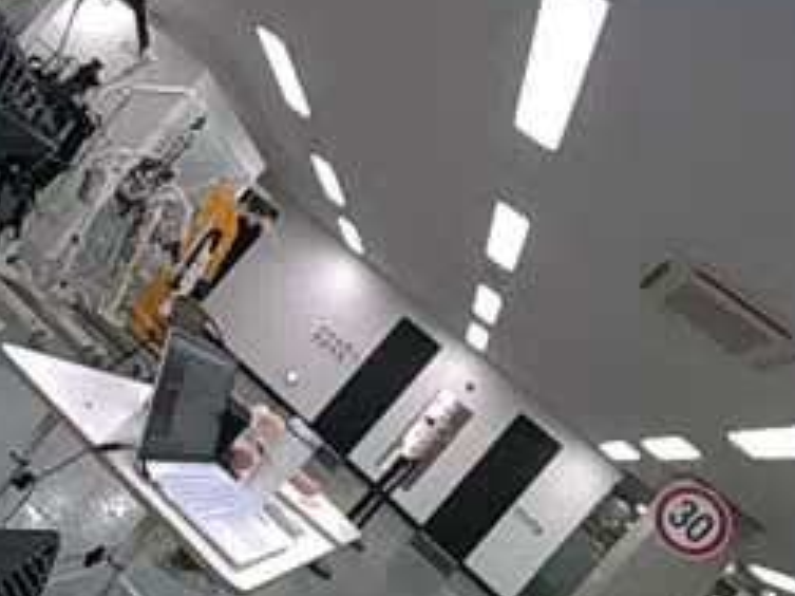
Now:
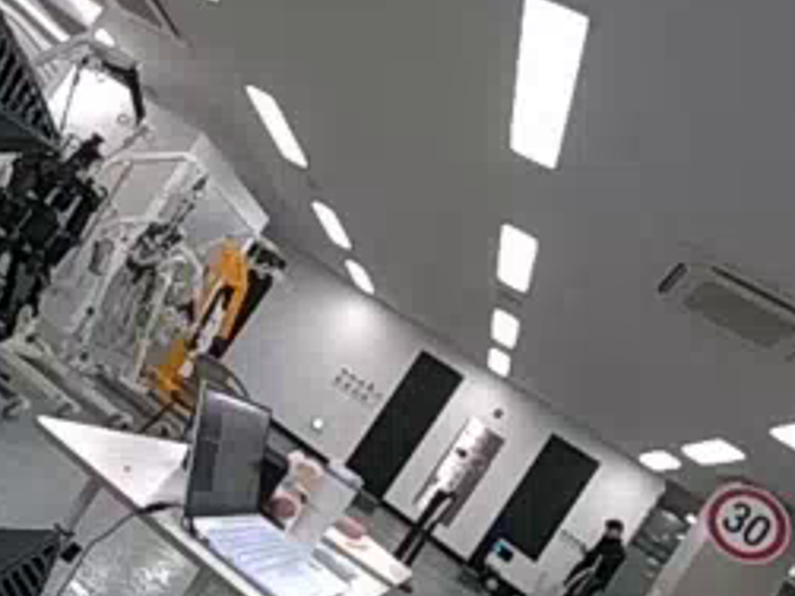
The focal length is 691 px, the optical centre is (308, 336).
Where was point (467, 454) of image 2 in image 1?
[434, 423]
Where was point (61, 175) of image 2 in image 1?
[56, 97]
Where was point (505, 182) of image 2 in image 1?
[503, 160]
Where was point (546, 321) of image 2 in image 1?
[528, 303]
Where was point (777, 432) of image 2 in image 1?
[734, 437]
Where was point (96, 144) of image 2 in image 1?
[95, 69]
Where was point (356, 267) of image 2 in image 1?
[348, 226]
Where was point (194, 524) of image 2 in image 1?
[147, 467]
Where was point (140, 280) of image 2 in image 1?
[128, 214]
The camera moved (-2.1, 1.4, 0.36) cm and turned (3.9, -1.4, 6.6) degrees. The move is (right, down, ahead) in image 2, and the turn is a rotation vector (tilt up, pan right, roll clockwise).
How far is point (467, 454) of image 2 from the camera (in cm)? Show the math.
Match in image 1: (434, 423)
Lens distortion: small
Corrected for the turn = (434, 423) rotated by (-3.9, 1.4, -6.6) degrees = (465, 455)
Shift in x = 465 − 467 = -2 px, too small to triangulate
Depth by eye ≈ 832.0 cm
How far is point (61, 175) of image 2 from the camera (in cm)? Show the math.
Match in image 1: (56, 97)
Lens distortion: small
Corrected for the turn = (56, 97) rotated by (-3.9, 1.4, -6.6) degrees = (57, 179)
Shift in x = 57 − 61 = -4 px, too small to triangulate
Depth by eye ≈ 316.6 cm
